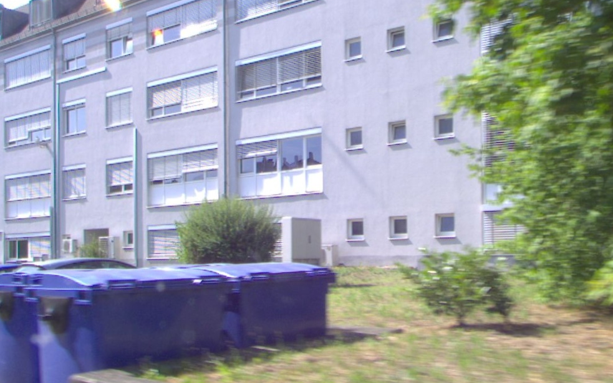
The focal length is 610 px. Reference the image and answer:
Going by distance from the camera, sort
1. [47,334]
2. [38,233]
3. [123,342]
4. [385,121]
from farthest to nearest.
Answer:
[38,233] → [385,121] → [47,334] → [123,342]

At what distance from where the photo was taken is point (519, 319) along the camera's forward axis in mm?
6354

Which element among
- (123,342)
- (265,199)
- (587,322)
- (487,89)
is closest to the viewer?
(123,342)

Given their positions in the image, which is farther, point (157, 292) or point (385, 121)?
point (385, 121)

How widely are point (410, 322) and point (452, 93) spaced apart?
2757mm

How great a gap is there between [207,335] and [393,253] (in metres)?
16.1

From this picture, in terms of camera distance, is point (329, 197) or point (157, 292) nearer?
point (157, 292)

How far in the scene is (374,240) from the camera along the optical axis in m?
20.8

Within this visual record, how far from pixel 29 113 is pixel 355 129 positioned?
66.7ft

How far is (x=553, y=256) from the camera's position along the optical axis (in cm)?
629

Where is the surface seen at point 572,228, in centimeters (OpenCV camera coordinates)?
(250, 33, 559)

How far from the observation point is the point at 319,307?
566 centimetres

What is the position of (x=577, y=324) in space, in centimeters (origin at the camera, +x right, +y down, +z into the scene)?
(265, 125, 573)

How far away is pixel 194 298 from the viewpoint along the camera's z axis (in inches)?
183

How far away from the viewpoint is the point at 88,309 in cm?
418

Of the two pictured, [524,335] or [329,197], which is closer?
[524,335]

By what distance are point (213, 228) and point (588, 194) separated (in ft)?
43.6

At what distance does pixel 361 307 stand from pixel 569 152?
3.64 m

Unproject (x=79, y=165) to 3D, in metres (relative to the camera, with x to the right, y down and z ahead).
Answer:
(-10.99, -1.14, 30.94)

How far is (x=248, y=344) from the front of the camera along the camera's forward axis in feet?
16.7

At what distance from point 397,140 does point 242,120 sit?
697 cm

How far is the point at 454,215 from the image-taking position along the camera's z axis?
1938 cm

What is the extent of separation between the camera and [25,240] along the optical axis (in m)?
35.8
